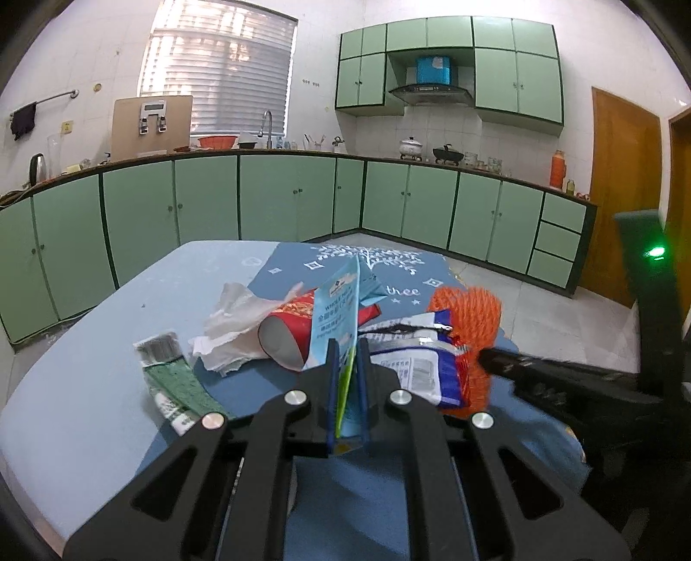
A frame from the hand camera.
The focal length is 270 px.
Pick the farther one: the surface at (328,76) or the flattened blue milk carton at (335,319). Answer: surface at (328,76)
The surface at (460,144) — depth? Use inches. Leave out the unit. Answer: 89.5
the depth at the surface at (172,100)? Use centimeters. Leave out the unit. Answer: 108.9
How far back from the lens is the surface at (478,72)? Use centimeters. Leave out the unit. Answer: 153.1
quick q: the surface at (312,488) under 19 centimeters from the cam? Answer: yes
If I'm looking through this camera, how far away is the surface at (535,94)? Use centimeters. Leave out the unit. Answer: 131.6
